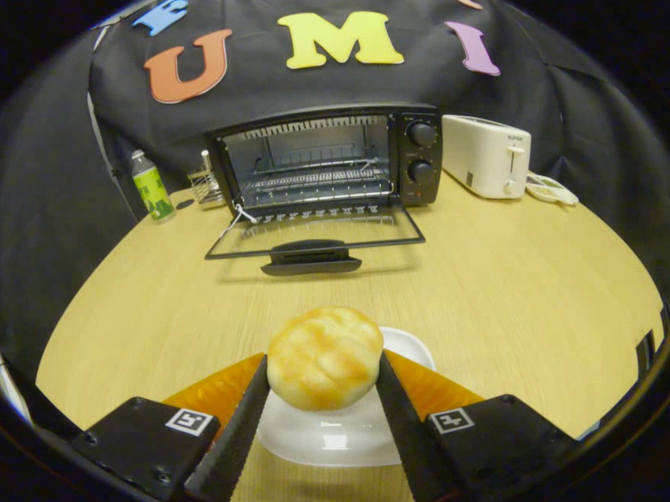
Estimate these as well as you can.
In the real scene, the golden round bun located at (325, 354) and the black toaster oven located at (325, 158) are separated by 0.508 m, point to point.
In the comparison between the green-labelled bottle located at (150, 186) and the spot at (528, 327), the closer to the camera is the spot at (528, 327).
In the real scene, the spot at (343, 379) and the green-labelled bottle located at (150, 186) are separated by 0.569 m, point to point.
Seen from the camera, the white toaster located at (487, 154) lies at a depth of 0.341 m.
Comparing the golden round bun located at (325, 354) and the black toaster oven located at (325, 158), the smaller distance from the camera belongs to the golden round bun.
